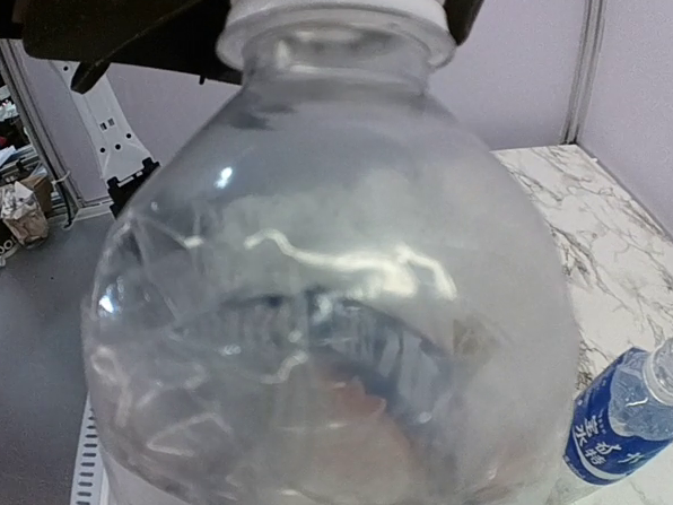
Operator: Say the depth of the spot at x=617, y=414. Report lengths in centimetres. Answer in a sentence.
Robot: The estimated depth of the spot at x=617, y=414 from the camera is 15.3 centimetres.
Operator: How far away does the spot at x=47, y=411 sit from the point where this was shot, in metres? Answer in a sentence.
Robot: In camera coordinates, the spot at x=47, y=411 has a depth of 0.343 metres.
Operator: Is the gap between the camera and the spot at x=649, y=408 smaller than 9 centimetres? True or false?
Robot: false
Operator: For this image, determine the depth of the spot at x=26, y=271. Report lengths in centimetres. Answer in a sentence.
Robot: Measured from the camera, the spot at x=26, y=271 is 52.2 centimetres away.
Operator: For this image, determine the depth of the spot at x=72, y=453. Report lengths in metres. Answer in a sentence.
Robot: From the viewpoint of this photo, the spot at x=72, y=453 is 0.309 metres away.
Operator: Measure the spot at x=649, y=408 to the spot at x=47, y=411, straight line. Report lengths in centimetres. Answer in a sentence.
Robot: Between the spot at x=649, y=408 and the spot at x=47, y=411, the distance is 54.5 centimetres.
